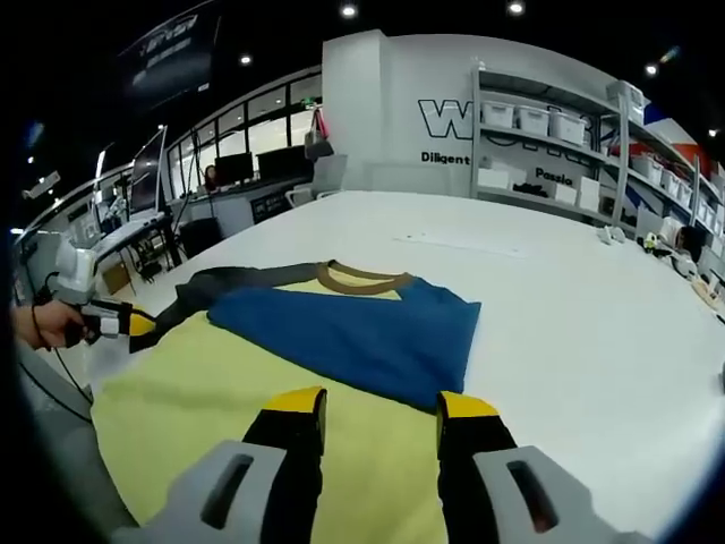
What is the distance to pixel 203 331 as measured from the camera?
0.236 metres

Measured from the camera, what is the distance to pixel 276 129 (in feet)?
9.790

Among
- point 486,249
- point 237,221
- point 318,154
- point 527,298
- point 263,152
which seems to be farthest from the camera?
point 263,152

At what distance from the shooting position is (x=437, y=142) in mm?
2186

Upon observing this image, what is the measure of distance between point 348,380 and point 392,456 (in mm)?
77

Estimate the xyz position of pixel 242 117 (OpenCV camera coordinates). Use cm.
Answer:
(-234.5, -292.1, 296.2)

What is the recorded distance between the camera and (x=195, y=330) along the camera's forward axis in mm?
236

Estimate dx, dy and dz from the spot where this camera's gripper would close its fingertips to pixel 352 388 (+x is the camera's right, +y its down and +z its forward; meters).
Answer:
(-0.031, 0.032, 0.058)

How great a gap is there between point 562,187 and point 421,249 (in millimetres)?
2114

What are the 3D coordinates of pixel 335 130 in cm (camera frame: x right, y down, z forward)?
(-44.2, -166.7, 221.0)

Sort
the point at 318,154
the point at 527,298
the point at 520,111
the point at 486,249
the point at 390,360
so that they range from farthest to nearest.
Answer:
the point at 318,154 > the point at 520,111 > the point at 486,249 > the point at 527,298 > the point at 390,360

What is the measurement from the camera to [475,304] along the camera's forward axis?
0.882ft

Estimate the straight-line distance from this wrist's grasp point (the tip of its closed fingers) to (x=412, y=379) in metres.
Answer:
0.066

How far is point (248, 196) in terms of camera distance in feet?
5.817

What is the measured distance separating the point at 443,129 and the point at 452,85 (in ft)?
1.852

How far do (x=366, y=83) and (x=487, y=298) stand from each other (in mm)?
2652

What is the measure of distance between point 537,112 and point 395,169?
153.3 centimetres

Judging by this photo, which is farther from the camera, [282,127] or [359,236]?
[282,127]

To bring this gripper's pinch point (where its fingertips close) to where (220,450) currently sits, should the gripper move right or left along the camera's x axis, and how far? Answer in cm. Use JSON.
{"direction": "left", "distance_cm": 5.7}

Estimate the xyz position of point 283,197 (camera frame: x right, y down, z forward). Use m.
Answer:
(-0.917, -0.848, 2.143)

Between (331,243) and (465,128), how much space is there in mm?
2407

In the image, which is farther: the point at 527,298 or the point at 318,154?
the point at 318,154

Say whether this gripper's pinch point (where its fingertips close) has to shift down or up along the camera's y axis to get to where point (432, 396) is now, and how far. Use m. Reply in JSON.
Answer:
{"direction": "down", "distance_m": 0.033}

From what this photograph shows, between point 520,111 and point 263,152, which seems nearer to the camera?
point 520,111

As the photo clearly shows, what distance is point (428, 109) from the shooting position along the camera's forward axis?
2.022m

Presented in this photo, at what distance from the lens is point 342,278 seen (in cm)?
33.9

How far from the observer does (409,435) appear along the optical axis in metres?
0.146
